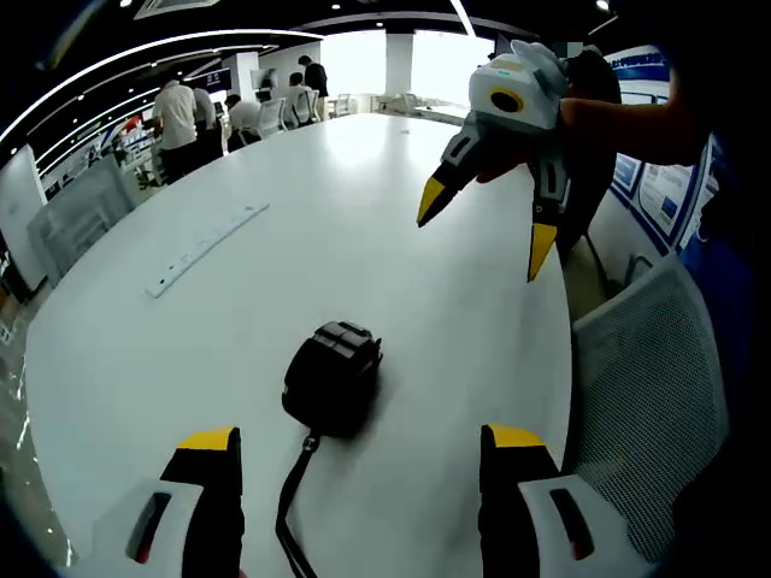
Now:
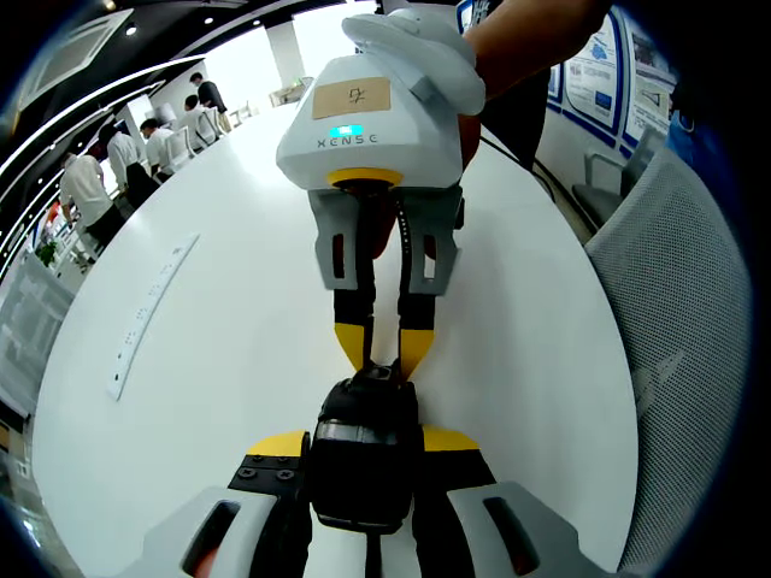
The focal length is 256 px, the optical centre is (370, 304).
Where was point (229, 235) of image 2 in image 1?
[296, 214]
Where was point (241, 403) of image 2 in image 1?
[260, 332]
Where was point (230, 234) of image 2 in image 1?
[297, 213]
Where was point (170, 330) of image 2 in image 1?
[223, 265]
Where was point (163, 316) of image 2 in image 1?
[220, 252]
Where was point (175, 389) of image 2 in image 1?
[211, 306]
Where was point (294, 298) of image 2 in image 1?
[329, 277]
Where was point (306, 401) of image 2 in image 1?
hidden
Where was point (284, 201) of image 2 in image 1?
[349, 205]
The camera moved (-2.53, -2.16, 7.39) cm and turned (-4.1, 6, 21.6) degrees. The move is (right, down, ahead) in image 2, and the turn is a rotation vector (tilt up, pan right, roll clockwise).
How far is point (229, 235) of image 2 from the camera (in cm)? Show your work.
In image 1: (296, 214)
Lens distortion: too large to triangulate
Estimated depth ≈ 33.1 cm
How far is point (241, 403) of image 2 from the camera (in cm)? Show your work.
In image 1: (260, 332)
Lens distortion: too large to triangulate
Estimated depth ≈ 18.3 cm
